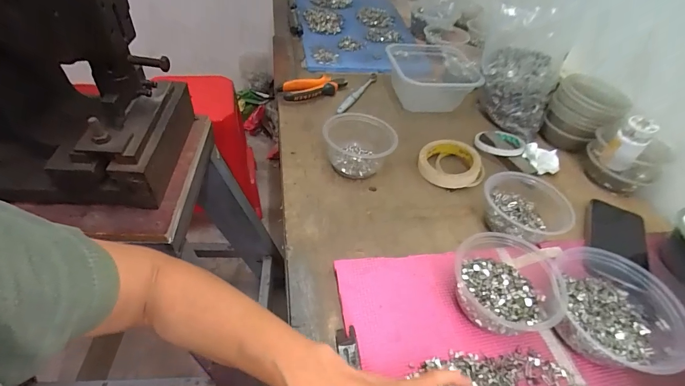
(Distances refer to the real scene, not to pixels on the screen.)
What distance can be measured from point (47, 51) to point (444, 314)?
21.29 inches

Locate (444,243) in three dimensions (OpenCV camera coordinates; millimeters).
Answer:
(140, 69, 477)

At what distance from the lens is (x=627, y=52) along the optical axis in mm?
639

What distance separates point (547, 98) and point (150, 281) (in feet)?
2.348

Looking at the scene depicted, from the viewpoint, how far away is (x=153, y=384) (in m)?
0.796

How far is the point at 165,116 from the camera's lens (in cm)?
54.9

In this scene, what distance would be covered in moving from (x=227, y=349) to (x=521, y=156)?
1.831ft

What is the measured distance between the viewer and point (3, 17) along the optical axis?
0.364 m

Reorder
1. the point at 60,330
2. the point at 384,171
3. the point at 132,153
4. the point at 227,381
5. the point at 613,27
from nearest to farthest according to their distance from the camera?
the point at 60,330, the point at 132,153, the point at 384,171, the point at 613,27, the point at 227,381

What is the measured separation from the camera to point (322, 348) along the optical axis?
297 mm

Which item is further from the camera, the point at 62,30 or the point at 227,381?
the point at 227,381

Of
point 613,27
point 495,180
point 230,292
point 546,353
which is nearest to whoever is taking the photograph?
point 230,292

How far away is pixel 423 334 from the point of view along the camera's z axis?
1.238 feet

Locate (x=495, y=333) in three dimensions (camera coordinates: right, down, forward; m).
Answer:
(0.170, 0.157, 0.387)

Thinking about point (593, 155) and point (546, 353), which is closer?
point (546, 353)

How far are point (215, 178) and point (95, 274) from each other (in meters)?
0.521

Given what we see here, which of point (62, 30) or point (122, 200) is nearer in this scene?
point (62, 30)

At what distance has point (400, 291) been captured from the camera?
413 millimetres

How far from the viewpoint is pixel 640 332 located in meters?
0.387

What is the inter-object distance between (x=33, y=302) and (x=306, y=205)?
0.327 meters

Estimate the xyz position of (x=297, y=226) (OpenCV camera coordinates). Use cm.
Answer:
(-6.3, 4.7, 48.2)

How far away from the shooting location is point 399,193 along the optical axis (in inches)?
21.37

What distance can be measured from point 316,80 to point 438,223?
384mm
